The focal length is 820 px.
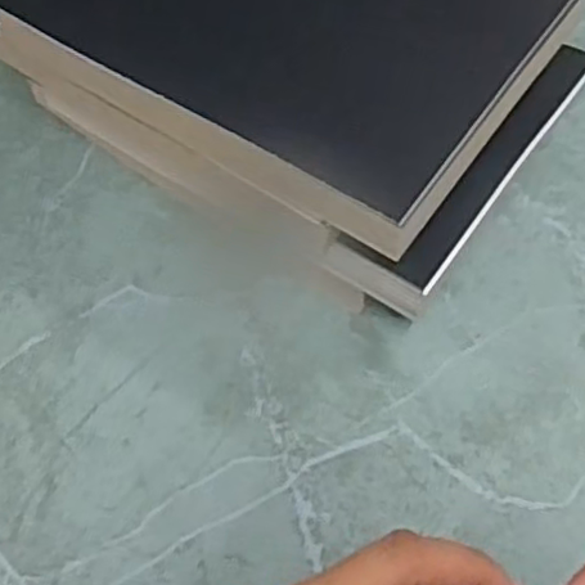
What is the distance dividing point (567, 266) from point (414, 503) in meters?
0.21

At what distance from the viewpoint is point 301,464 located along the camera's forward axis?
569 millimetres

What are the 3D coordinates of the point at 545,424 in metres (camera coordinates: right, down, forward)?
(0.170, 0.087, 0.560)

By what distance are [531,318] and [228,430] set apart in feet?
0.76

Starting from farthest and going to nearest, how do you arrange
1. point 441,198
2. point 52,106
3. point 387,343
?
point 52,106 > point 387,343 > point 441,198

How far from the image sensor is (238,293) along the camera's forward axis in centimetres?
63.4

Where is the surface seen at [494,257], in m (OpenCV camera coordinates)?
(0.155, -0.027, 0.624)

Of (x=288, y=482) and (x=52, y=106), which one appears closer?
(x=288, y=482)

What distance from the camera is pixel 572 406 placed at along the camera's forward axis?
56.2 centimetres

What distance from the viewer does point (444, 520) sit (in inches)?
21.29

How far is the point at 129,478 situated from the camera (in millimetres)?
585

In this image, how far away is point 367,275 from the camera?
0.56 m

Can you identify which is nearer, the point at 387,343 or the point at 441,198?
the point at 441,198

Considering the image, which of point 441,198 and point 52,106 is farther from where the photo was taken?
point 52,106

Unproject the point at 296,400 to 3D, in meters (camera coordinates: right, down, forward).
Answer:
(0.004, 0.073, 0.592)

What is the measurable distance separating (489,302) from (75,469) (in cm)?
31.5

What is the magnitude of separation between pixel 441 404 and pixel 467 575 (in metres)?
0.30

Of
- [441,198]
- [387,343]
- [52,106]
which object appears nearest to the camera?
[441,198]

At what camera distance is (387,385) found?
1.930 feet

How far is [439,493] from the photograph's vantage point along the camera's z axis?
0.55 metres

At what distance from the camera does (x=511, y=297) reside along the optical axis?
1.998ft

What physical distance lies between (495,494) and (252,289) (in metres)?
0.23

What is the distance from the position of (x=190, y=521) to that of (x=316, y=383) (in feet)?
0.40
